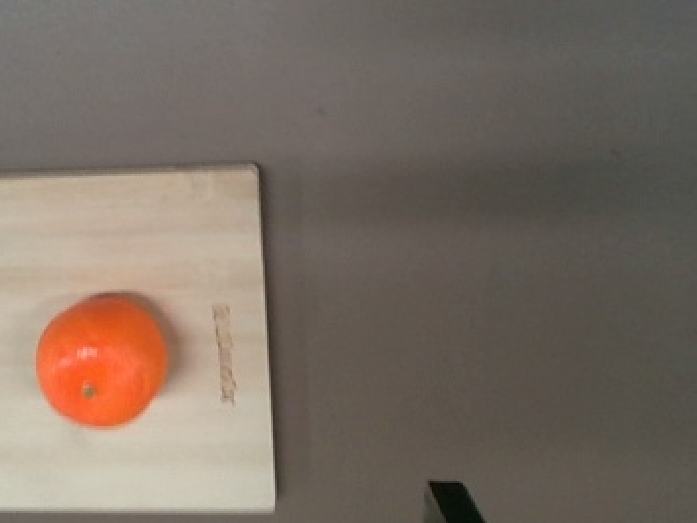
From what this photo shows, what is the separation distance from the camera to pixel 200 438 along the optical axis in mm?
501

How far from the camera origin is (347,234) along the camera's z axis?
0.465 m

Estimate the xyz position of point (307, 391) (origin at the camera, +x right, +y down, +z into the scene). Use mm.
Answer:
(-28, 84, 505)

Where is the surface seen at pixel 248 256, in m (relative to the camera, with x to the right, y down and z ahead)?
(-0.060, -0.003, 0.453)

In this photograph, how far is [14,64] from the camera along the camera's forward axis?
41.3 centimetres

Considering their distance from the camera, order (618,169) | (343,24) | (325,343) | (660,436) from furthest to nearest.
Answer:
1. (660,436)
2. (325,343)
3. (618,169)
4. (343,24)

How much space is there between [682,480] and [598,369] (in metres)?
0.106

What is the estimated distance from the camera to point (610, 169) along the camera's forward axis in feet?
1.506

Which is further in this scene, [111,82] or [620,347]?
[620,347]

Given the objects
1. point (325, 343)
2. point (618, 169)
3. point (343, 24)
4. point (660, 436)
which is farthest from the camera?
point (660, 436)

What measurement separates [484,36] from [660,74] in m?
0.099

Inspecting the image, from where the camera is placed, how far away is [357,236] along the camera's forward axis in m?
0.466

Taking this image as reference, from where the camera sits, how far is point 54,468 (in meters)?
0.504

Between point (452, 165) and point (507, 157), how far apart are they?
3.1 cm

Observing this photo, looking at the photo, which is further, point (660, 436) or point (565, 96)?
point (660, 436)

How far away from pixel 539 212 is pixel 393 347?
0.121m

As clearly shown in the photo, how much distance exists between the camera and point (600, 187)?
46.3 cm

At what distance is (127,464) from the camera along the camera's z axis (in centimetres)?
50.7

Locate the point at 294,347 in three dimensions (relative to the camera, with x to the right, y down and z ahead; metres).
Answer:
(-0.036, 0.055, 0.492)

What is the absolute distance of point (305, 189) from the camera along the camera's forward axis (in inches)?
17.81

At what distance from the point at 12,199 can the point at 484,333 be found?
0.982 feet

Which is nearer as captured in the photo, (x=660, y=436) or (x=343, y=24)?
(x=343, y=24)

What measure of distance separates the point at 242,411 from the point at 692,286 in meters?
0.285
